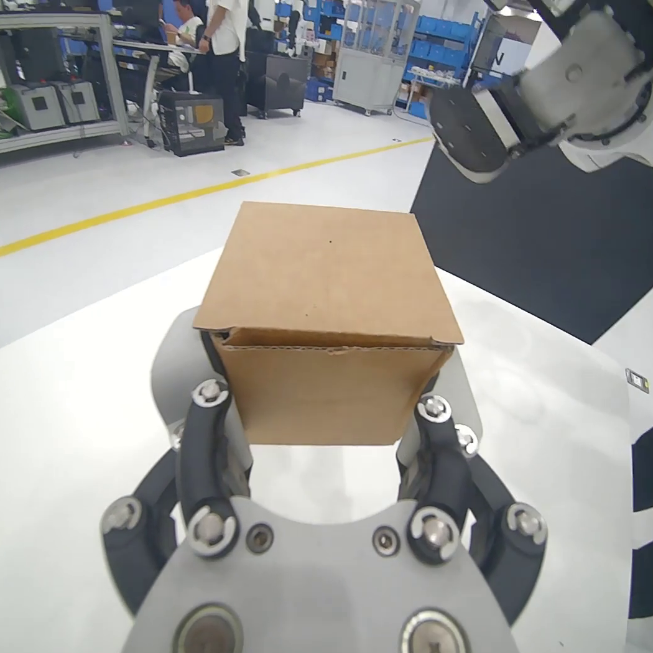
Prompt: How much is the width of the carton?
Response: 8.3 centimeters

